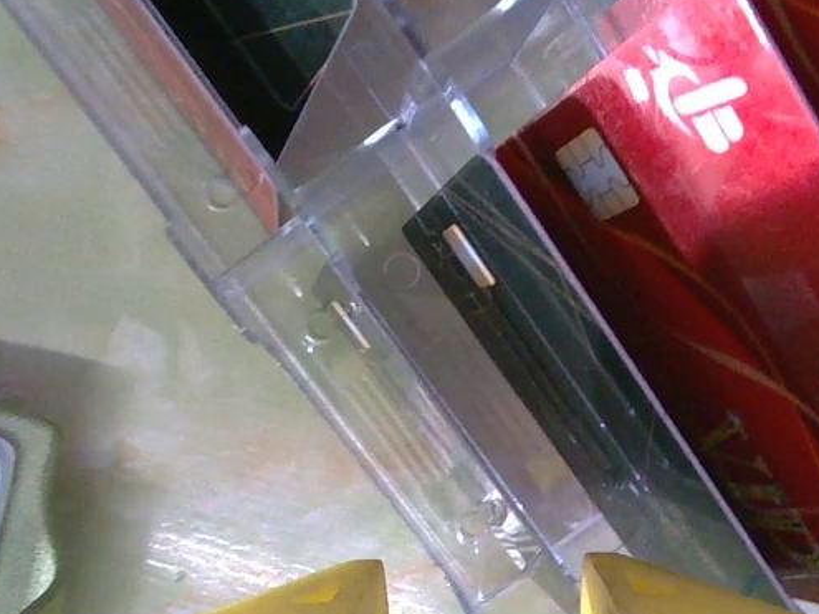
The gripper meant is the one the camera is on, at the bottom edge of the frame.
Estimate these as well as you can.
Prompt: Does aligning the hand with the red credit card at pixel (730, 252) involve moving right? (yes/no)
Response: Yes

